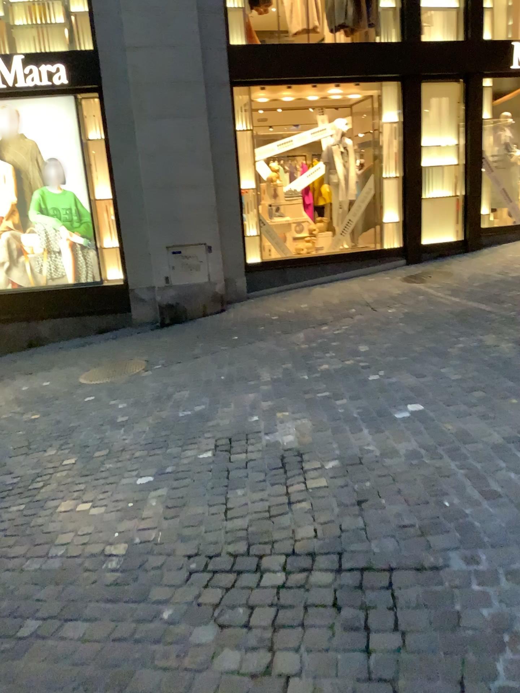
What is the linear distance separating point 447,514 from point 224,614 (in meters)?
1.01

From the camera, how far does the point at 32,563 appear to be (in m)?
2.57

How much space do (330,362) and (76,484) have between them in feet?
7.89

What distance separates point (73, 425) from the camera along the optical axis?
4.53 metres

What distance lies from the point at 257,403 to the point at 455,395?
54.8 inches

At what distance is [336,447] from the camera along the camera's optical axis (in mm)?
3260

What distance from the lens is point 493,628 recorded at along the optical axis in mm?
1752

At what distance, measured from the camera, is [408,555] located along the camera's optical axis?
85.6 inches

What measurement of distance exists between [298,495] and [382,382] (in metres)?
1.69

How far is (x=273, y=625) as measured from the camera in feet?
6.30

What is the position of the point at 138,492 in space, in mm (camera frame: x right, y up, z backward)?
(-651, -829, -3096)

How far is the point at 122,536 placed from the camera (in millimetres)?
2666

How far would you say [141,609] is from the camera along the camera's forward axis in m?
2.11

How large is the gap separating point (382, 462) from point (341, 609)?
43.7 inches

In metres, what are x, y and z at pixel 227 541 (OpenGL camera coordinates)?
(-0.14, -0.88, -2.48)

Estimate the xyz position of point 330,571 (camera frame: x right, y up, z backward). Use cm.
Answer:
(27, -87, -216)

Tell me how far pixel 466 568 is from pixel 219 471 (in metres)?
1.50

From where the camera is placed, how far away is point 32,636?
205 cm
